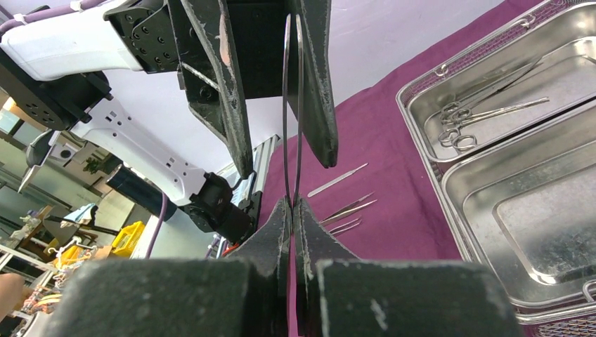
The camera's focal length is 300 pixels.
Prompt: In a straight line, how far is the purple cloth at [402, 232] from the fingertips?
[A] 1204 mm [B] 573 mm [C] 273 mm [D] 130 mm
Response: C

